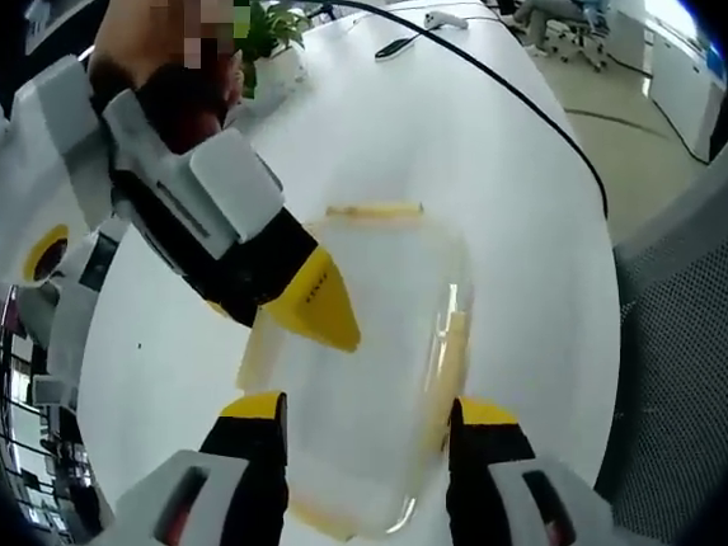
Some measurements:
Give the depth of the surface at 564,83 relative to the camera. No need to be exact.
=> 49 inches.
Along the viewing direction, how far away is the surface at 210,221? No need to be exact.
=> 3 inches.
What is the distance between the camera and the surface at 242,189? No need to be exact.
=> 3 inches.
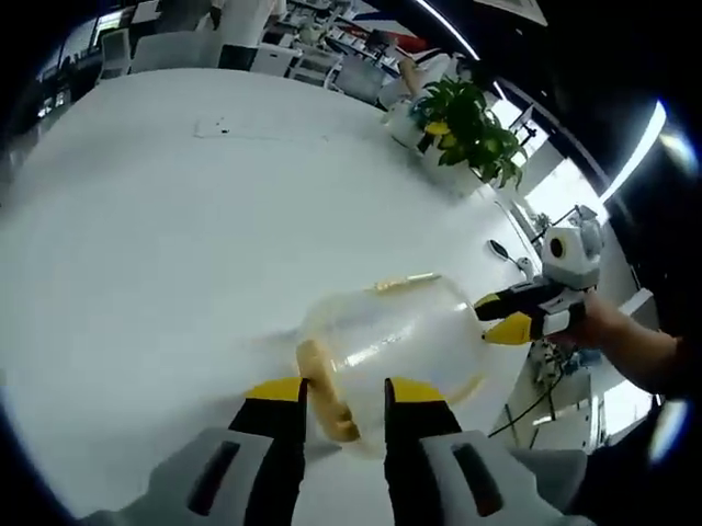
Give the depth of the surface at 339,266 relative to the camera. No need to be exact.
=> 10 inches.
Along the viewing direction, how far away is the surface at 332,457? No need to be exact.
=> 6 inches.
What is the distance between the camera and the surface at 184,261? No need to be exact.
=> 7 inches.
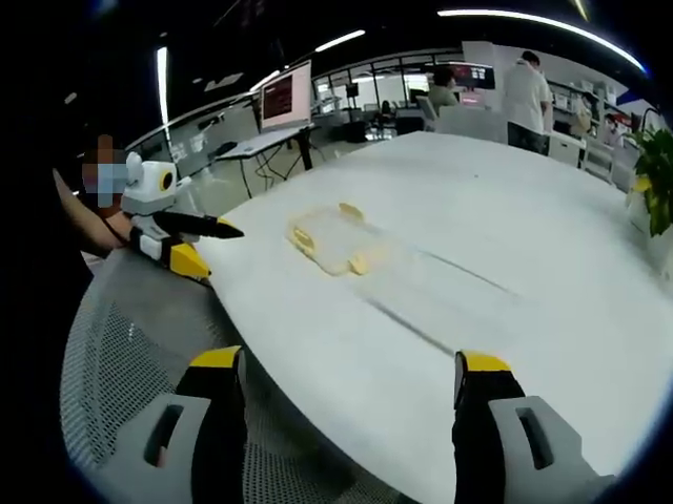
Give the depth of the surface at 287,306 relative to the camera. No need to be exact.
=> 10 inches.
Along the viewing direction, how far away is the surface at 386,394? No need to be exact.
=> 6 inches.
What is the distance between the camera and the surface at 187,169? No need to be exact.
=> 166 inches.
